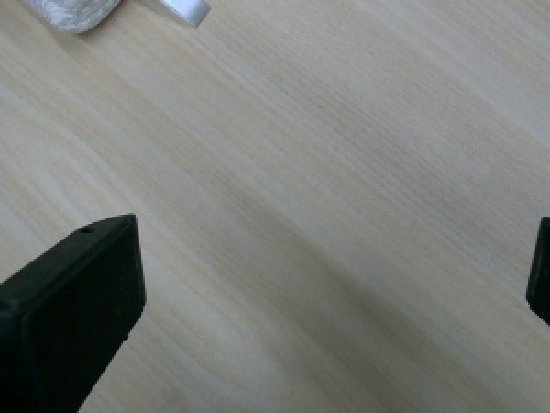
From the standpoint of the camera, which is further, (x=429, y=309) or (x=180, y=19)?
(x=180, y=19)

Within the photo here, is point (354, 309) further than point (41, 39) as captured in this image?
No

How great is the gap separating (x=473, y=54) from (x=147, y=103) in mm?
127

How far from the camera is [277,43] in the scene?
0.507 feet

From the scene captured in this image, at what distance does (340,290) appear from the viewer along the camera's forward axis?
14.4 centimetres

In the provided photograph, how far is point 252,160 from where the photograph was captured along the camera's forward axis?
0.152m

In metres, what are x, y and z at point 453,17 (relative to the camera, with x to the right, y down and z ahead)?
(0.069, -0.073, 0.148)

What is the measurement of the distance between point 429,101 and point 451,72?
1.4 cm

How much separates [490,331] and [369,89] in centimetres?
9.9

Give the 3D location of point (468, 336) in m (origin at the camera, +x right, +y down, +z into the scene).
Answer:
(0.069, 0.046, 0.137)

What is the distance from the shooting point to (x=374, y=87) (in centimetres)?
14.9

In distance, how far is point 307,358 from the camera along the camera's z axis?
0.468ft

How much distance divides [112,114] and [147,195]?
0.117 feet

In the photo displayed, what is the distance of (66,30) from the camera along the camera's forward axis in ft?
0.535

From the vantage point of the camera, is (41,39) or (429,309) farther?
(41,39)

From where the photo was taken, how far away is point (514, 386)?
0.134 m

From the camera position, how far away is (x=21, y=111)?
0.165 m

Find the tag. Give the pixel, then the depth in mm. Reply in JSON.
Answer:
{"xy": [178, 4], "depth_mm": 160}
